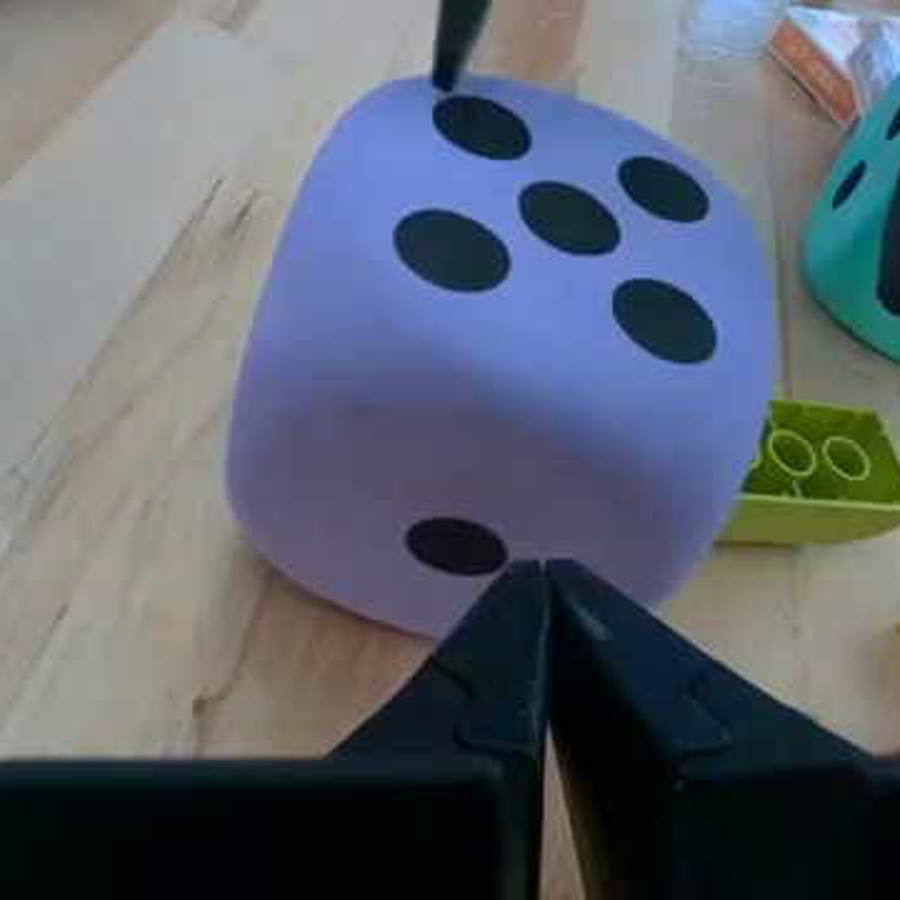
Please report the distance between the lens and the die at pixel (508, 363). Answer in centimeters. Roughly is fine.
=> roughly 11 cm
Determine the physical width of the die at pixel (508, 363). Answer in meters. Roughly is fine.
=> roughly 0.07 m
